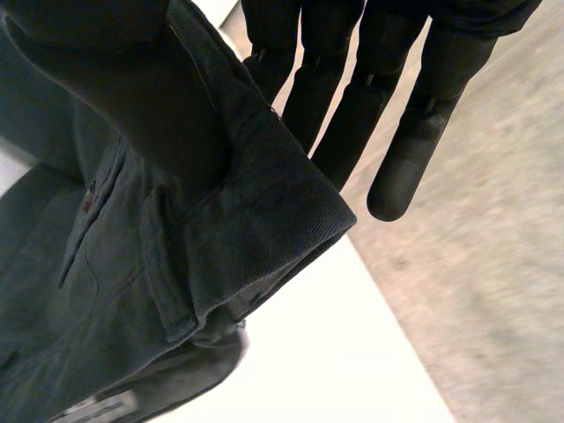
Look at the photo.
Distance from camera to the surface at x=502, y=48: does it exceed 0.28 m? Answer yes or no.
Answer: yes
